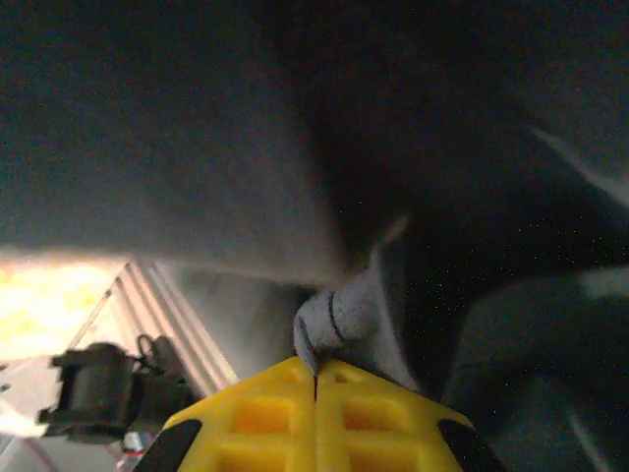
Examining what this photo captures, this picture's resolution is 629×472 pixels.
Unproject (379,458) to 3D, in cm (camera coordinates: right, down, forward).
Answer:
(0.9, 3.5, 5.9)

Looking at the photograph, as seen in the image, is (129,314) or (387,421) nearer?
(387,421)

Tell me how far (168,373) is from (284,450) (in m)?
0.467

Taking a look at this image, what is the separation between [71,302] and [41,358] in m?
0.349

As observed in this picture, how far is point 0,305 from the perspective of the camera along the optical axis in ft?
1.935

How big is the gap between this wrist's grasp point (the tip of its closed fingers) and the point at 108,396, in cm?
35.6

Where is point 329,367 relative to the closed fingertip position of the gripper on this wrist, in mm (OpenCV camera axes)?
(2, -6, -9)

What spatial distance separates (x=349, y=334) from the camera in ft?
0.306

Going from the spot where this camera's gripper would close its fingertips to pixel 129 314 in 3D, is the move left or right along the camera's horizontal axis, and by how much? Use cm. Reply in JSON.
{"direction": "left", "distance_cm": 30.5}

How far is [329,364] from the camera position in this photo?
0.283ft

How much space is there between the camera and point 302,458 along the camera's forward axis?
5.4 centimetres

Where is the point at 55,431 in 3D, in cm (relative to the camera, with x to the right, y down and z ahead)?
(-22.8, 17.2, 33.0)

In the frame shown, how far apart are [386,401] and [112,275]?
0.725 m

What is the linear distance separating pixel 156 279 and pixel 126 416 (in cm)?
26.0

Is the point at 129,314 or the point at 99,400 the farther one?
the point at 129,314

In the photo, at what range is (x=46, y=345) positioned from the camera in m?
0.657

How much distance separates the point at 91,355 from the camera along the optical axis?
0.373 metres

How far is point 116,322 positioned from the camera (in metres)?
0.628

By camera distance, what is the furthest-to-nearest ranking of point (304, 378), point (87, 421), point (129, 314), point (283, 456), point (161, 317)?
1. point (129, 314)
2. point (161, 317)
3. point (87, 421)
4. point (304, 378)
5. point (283, 456)

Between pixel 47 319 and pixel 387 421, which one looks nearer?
pixel 387 421

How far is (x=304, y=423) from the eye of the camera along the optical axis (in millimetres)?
64

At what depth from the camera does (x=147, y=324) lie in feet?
1.881

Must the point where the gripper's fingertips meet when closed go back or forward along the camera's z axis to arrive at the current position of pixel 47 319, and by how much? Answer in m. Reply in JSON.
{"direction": "forward", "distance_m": 0.548}

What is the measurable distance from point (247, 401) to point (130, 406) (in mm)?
395

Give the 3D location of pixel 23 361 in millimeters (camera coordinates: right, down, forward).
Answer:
(-266, 116, 342)

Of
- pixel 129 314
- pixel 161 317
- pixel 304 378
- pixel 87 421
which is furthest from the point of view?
pixel 129 314

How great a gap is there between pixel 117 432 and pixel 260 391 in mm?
389
